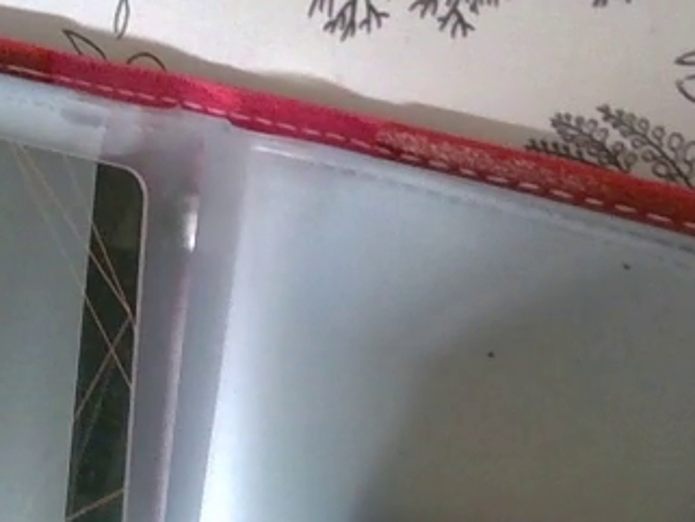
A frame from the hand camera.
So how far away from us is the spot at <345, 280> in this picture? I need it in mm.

The spot at <345, 280> sits about 91 mm away.

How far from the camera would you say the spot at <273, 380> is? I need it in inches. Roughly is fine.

Maybe 4 in.

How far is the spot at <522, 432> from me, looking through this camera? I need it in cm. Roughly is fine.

I'd say 9 cm.

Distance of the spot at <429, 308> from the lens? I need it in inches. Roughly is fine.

Somewhere near 3 in.

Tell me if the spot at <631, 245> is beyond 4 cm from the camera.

yes

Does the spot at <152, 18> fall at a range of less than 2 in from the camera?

no

